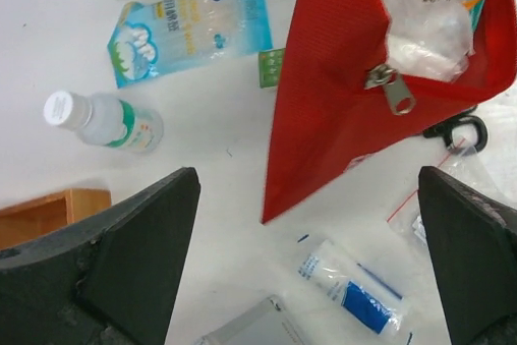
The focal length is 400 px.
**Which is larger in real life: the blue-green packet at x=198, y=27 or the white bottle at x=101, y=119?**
blue-green packet

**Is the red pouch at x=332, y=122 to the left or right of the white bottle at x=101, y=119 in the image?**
right

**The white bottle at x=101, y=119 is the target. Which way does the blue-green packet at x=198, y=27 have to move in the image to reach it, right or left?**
left

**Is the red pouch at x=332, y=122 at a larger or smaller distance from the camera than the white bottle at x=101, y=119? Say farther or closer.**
closer

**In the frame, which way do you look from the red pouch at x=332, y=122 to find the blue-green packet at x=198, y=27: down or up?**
up

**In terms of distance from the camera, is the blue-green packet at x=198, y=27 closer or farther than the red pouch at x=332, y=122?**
farther

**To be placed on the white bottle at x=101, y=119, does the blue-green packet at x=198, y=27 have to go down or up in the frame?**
down

